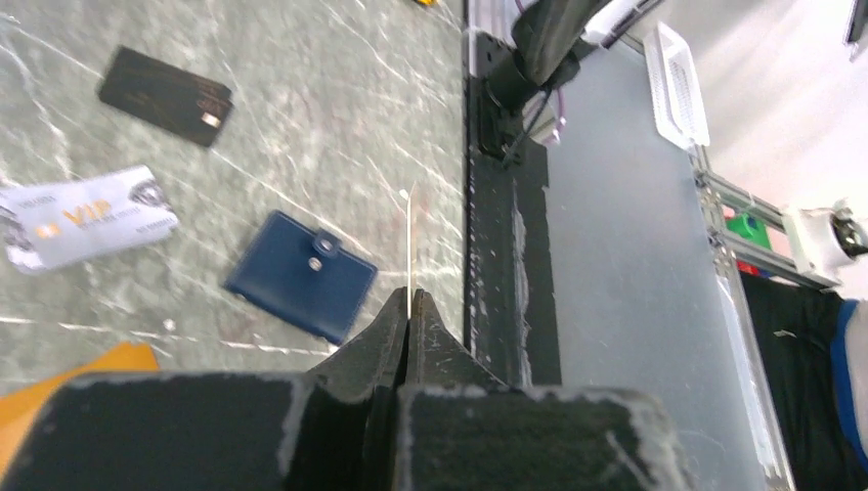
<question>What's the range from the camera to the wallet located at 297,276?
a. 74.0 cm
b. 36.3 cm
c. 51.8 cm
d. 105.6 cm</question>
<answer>b. 36.3 cm</answer>
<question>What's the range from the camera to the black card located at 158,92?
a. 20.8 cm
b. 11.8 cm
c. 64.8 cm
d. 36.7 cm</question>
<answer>d. 36.7 cm</answer>
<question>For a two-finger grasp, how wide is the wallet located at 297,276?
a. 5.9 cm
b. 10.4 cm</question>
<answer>b. 10.4 cm</answer>
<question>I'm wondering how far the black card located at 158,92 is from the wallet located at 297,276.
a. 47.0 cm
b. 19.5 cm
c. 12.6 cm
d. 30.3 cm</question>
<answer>b. 19.5 cm</answer>
